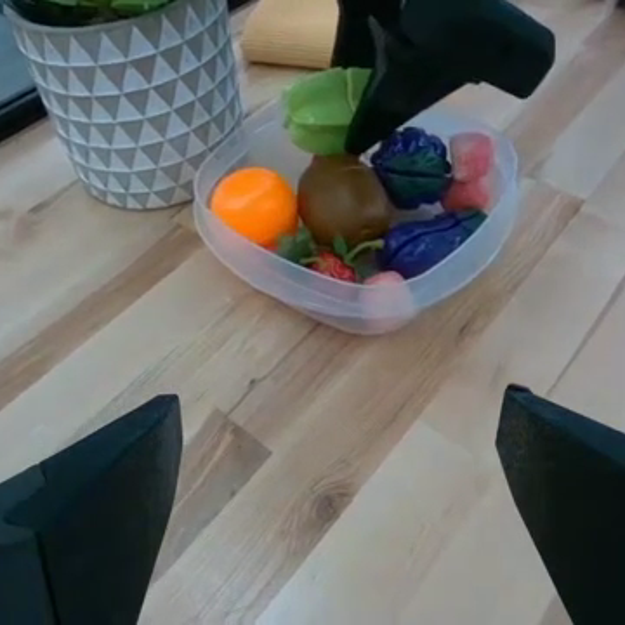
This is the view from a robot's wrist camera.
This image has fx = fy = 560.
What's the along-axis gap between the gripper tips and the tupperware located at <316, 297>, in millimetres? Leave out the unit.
172
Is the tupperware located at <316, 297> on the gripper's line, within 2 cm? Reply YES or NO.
NO
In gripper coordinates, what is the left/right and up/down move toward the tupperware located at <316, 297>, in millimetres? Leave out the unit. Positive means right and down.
(6, 31)
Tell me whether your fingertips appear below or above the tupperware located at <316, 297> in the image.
below
